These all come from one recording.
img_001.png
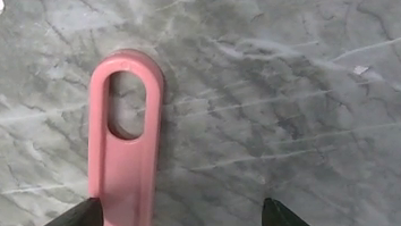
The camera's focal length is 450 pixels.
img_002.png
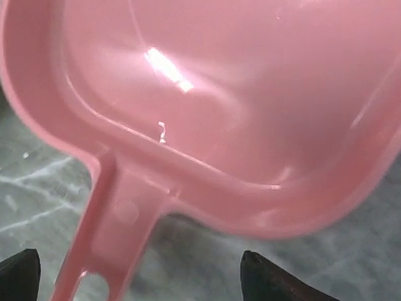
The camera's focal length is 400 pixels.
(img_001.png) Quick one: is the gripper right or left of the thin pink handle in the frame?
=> right
